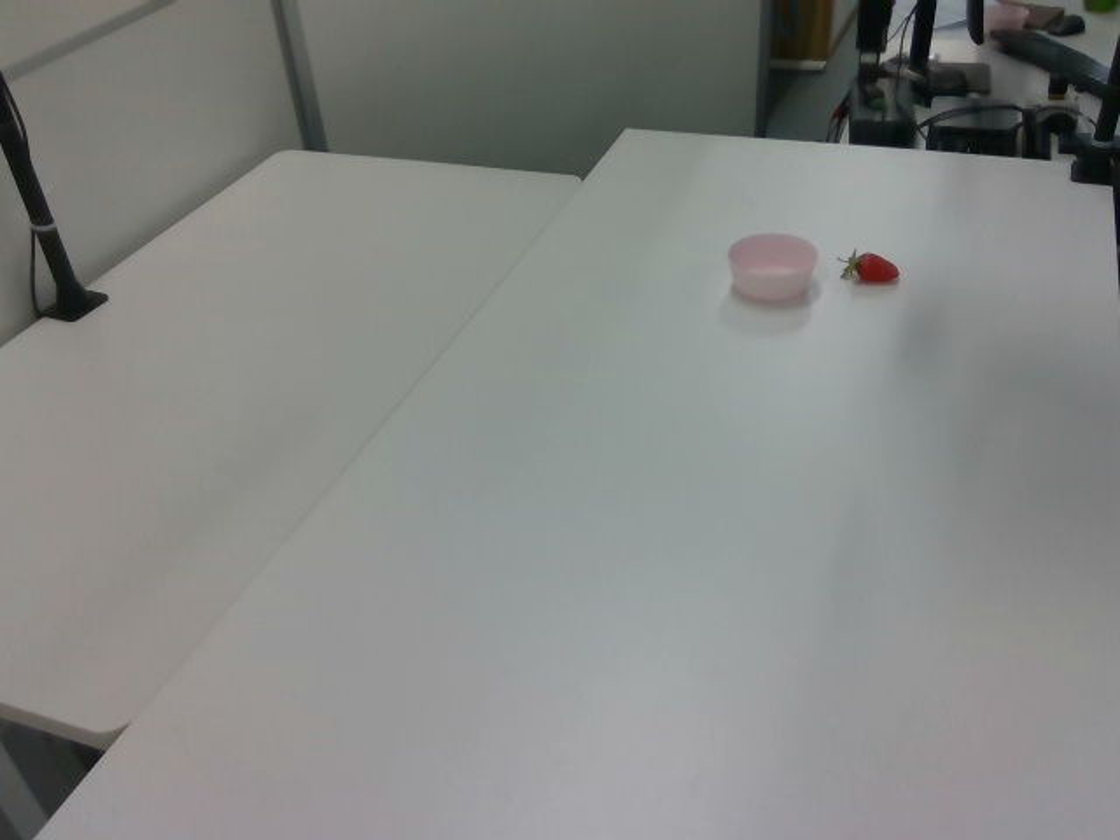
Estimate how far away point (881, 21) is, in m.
1.122
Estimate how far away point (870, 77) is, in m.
1.176
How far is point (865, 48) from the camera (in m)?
1.142
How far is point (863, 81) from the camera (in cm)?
118.8
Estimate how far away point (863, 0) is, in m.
1.117
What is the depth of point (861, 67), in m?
1.172
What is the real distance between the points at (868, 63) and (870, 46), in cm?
3.1
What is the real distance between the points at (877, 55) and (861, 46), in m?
0.034
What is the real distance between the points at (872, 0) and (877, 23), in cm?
2.4
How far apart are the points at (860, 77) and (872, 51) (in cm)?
3.7
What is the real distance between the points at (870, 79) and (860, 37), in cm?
5.7
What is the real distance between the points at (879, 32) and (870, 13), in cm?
2.2
